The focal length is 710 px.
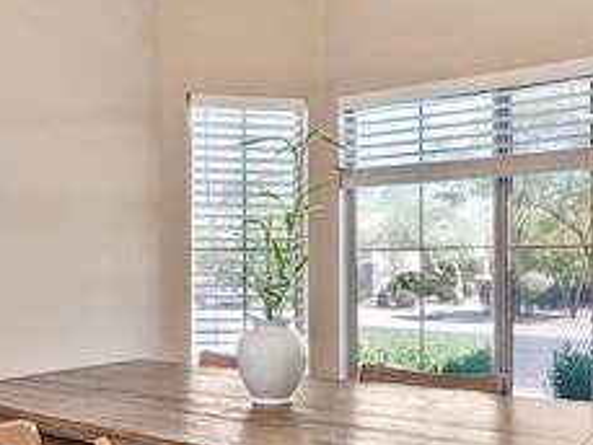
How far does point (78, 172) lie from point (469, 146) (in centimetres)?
177

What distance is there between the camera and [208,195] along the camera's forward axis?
11.9 feet

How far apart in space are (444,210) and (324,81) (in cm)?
92

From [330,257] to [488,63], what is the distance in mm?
1163

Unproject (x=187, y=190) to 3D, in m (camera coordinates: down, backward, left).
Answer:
(-0.15, -3.57, 0.55)

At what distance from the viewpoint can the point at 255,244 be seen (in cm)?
364

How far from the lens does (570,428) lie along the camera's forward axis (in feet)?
4.91

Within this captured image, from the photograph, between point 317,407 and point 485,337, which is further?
point 485,337

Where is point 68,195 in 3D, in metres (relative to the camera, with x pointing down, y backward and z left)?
(-0.11, -3.04, 0.99)

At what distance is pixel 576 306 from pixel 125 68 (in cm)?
230

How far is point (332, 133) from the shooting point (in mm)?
3726

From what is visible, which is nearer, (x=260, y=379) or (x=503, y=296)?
(x=260, y=379)

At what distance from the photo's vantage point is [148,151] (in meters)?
3.48

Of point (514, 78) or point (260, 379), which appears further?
point (514, 78)

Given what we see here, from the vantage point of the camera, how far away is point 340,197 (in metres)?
3.65

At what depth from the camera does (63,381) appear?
2085 mm

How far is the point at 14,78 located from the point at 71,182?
0.48 meters

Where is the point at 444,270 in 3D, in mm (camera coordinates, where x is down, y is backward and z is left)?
(238, -3409, -691)

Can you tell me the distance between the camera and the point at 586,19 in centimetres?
311

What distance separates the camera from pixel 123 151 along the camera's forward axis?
334 centimetres

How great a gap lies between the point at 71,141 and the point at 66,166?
0.12 meters
